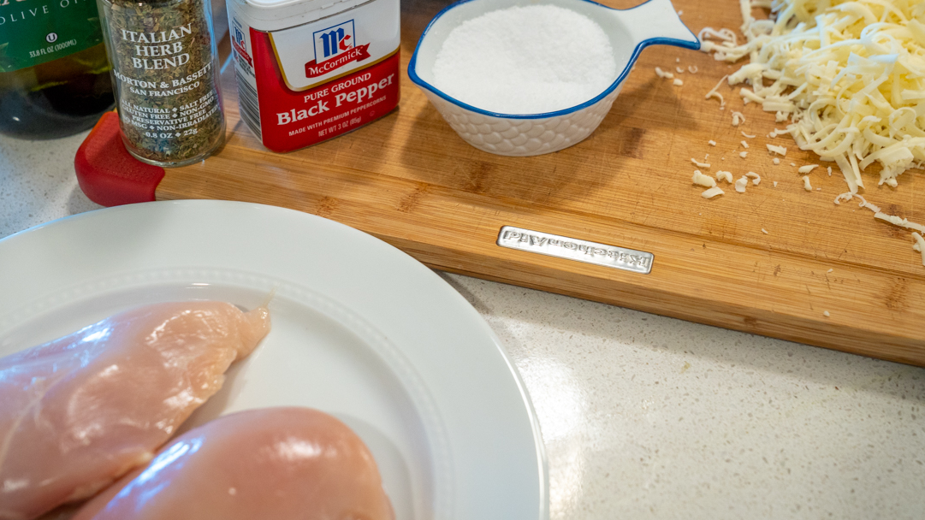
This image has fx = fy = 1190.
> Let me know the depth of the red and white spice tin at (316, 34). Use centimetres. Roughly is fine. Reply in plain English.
The camera sees the red and white spice tin at (316, 34) at a depth of 47 cm.
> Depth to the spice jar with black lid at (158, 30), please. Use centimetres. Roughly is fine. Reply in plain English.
The distance from the camera to the spice jar with black lid at (158, 30) is 45 cm.
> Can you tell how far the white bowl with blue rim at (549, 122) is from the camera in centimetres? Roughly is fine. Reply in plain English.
In camera coordinates, the white bowl with blue rim at (549, 122) has a depth of 49 cm.
